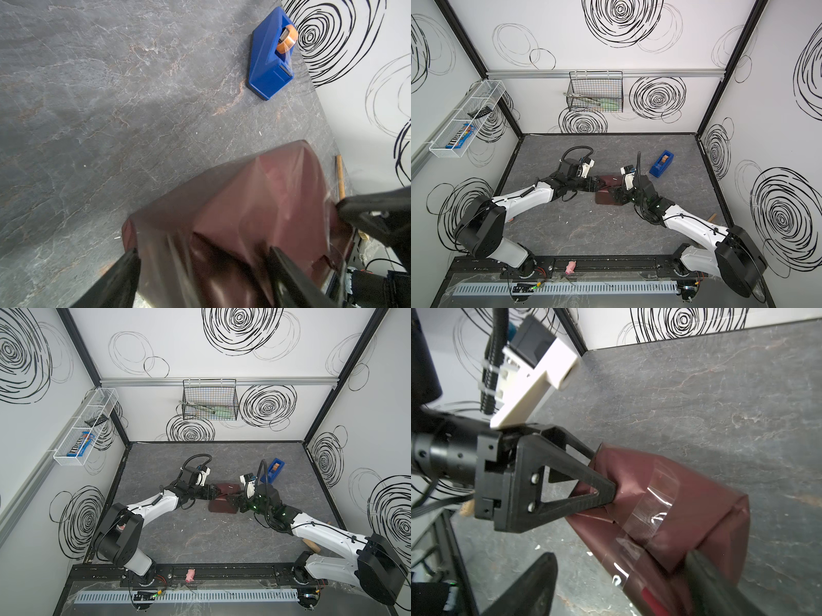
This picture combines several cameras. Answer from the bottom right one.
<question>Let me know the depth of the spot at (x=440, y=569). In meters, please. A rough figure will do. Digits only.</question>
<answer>0.40</answer>
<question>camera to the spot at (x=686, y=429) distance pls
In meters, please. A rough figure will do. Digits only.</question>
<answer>0.31</answer>
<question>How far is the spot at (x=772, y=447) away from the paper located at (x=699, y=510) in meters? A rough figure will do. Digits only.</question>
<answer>0.21</answer>
